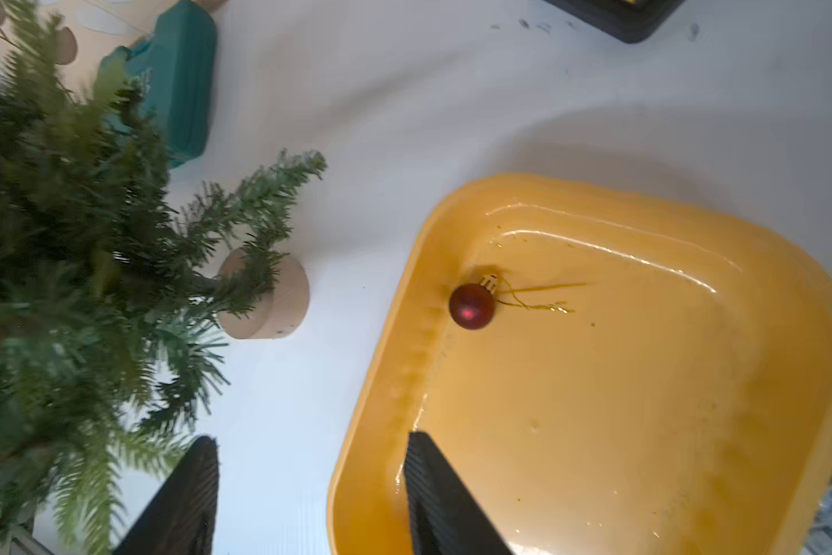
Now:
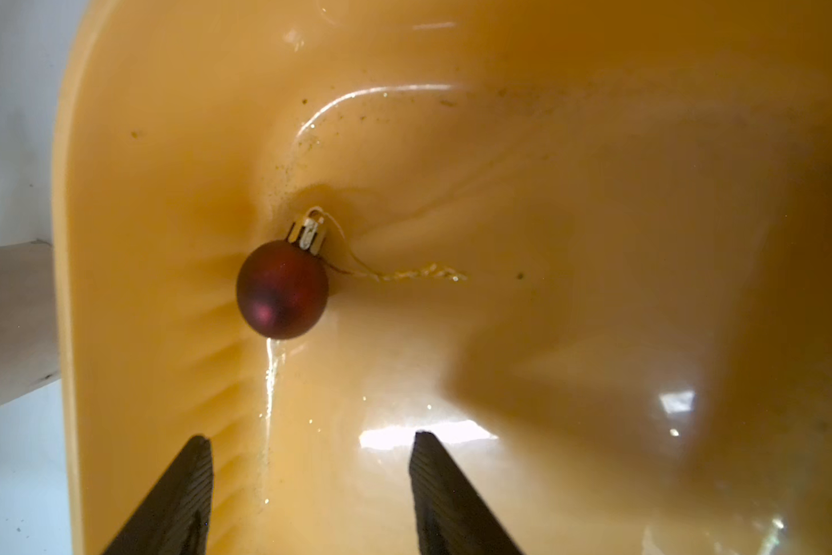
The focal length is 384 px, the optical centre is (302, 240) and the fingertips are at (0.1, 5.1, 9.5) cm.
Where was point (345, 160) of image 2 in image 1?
[510, 257]
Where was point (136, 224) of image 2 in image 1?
[429, 258]
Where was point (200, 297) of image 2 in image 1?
[432, 300]
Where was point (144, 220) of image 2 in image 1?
[431, 257]
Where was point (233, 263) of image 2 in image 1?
[444, 289]
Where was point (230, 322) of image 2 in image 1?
[436, 317]
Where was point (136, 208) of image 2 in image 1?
[432, 252]
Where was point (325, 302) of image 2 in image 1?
[492, 317]
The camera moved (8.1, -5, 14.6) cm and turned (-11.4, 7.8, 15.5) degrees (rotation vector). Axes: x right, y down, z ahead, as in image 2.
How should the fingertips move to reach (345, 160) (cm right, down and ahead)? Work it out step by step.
In image 1: (510, 257)
Lens distortion: small
With the camera's turn undone = (510, 257) rotated by (11.4, -7.8, -15.5) degrees = (438, 135)
Disparity in x = 438 - 345 = 93 px
Pixels from centre = 438 - 302 = 136 px
Depth = (focal length · move right - pixels from centre · move ahead) / disparity = (384 · 8.1 - 136 · 14.6) / 93 = (3110.4 - 1985.6) / 93 = 1124.8 / 93 = 12.1 cm
Right of the camera ≈ 1.3 cm
Down from the camera ≈ -2.3 cm
Offset = (right, down, depth) - fingertips = (1.3, -2.3, 12.1) - (0.1, 5.1, 9.5) = (1.2, -7.4, 2.6) cm
Between the fingers? no
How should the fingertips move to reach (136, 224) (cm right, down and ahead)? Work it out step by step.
In image 1: (429, 258)
Lens distortion: small
With the camera's turn undone = (429, 258) rotated by (11.4, -7.8, -15.5) degrees = (365, 155)
Disparity in x = 365 - 136 = 229 px
Pixels from centre = 365 - 302 = 63 px
Depth = (focal length · move right - pixels from centre · move ahead) / disparity = (384 · 8.1 - 63 · 14.6) / 229 = (3110.4 - 919.8) / 229 = 2190.6 / 229 = 9.6 cm
Right of the camera = (x - centre x) · depth / focal length = (136 - 302) · 9.6 / 384 = -4.1 cm
Down from the camera = (y - centre y) · depth / focal length = (224 - 240) · 9.6 / 384 = -0.4 cm
Offset = (right, down, depth) - fingertips = (-4.1, -0.4, 9.6) - (0.1, 5.1, 9.5) = (-4.2, -5.5, 0.1) cm
Between the fingers? no
